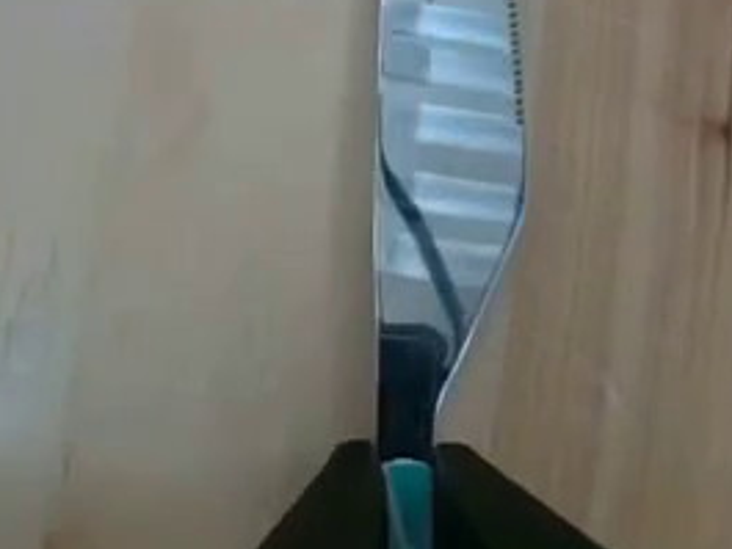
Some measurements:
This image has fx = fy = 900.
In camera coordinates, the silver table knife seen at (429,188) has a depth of 9.9cm.
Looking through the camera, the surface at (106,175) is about 9.2cm away.
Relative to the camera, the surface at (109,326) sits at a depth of 9.1cm.
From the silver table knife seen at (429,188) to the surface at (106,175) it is 3.4cm.
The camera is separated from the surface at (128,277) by 9.2cm.
